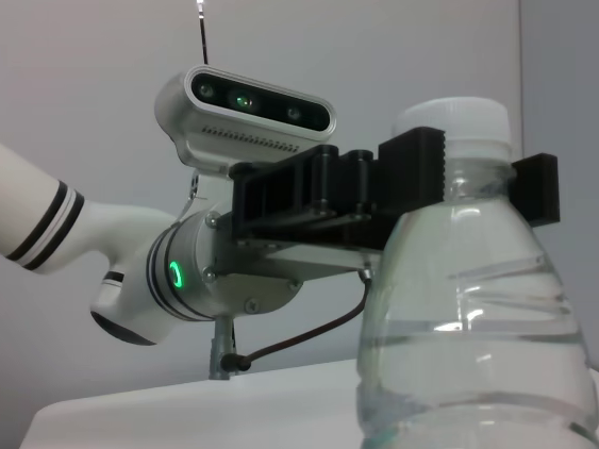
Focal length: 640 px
From the lens, the point at 20,27 is about 67.2 centimeters away.
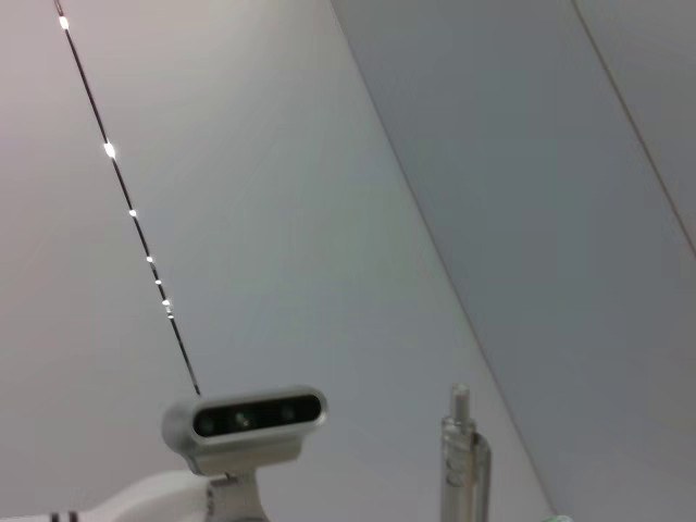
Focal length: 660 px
From the lens, the point at 65,382 is about 76.5 centimeters away.
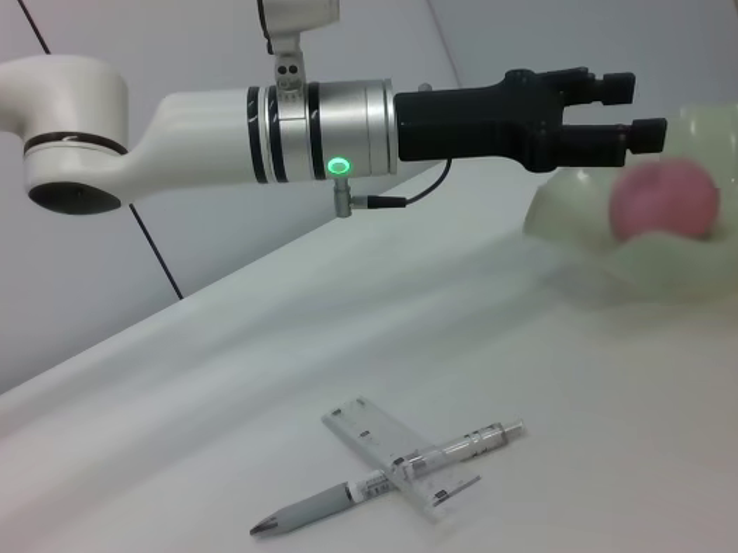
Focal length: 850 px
From the lens, the point at 206,421 is about 58.5 centimeters away.
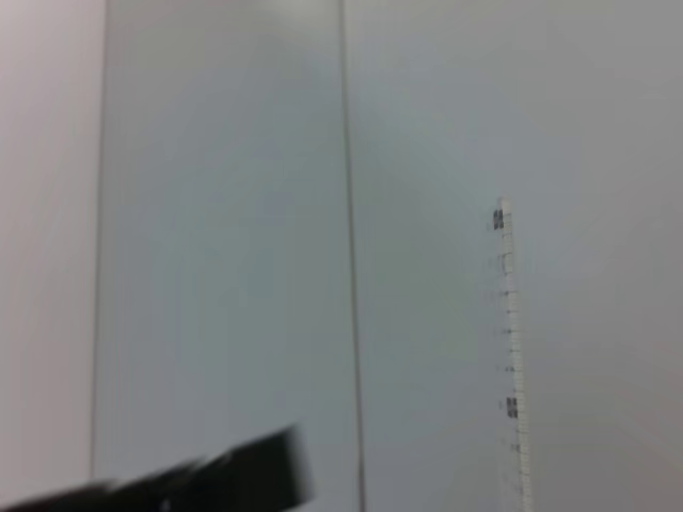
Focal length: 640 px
From the lens, the point at 334,382 is about 56.9 centimeters away.
